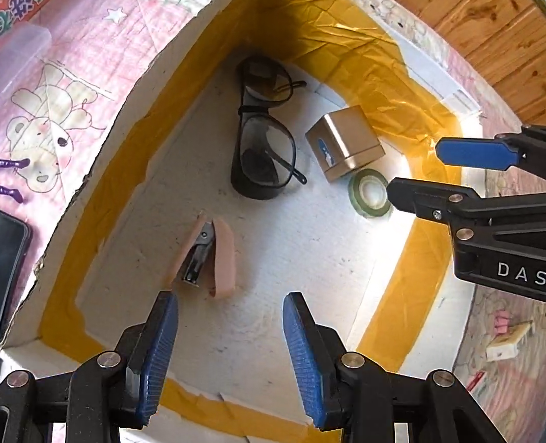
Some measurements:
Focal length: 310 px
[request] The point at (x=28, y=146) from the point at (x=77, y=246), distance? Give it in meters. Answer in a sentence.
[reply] The real-world distance between the point at (x=28, y=146) and the point at (x=77, y=246) is approximately 0.143 m.
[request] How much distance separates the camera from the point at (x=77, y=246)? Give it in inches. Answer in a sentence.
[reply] From the viewpoint of this photo, the point at (x=77, y=246) is 5.6 in away.
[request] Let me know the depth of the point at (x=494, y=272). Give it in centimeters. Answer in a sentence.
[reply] In this image, the depth of the point at (x=494, y=272) is roughly 9.4 cm.
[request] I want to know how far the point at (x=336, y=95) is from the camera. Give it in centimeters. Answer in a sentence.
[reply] From where the picture was taken, the point at (x=336, y=95) is about 30.0 cm away.
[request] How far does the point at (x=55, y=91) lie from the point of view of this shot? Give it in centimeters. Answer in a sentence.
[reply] Seen from the camera, the point at (x=55, y=91) lies at a depth of 21.9 cm.
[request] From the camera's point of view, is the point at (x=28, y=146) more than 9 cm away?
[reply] yes
